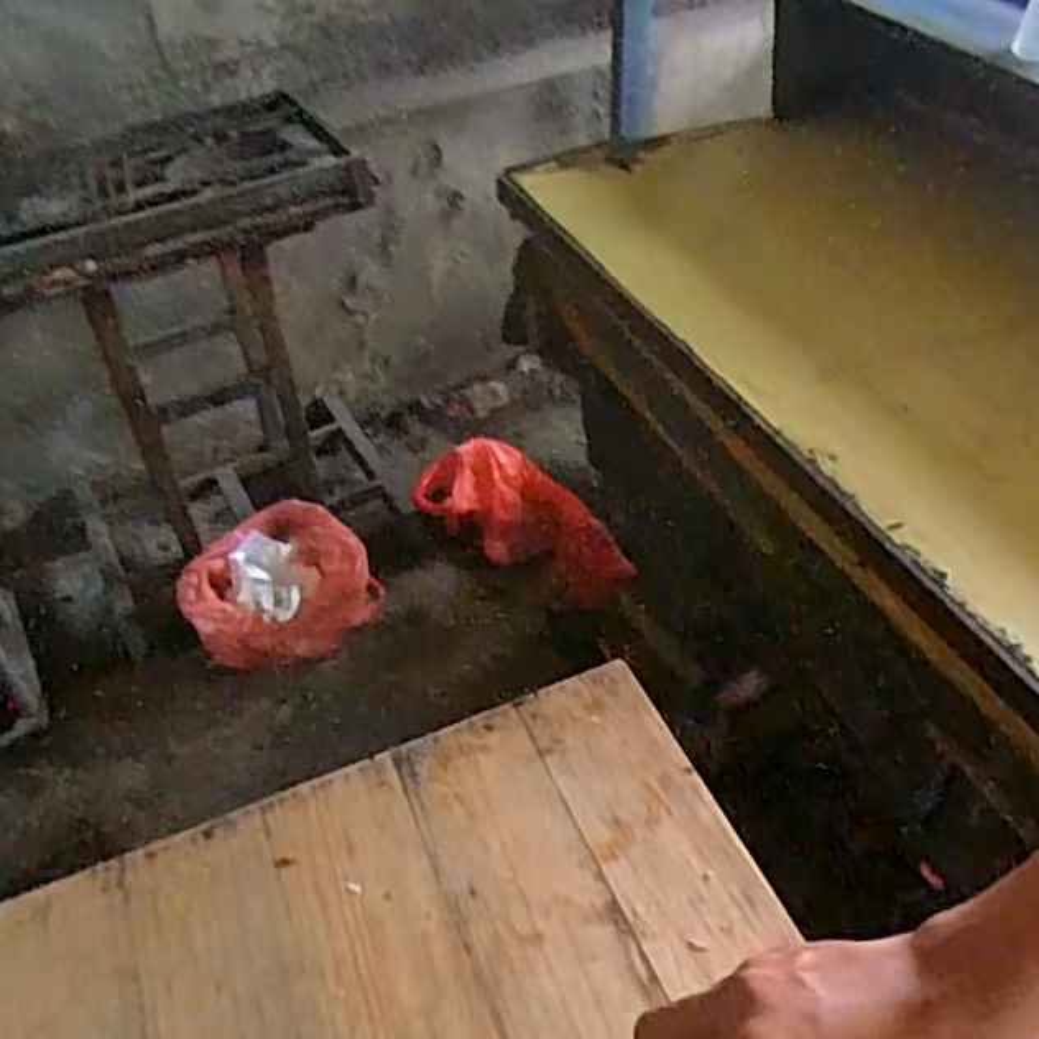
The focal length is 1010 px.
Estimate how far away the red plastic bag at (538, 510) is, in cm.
180.8
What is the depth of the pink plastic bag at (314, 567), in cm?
165.8
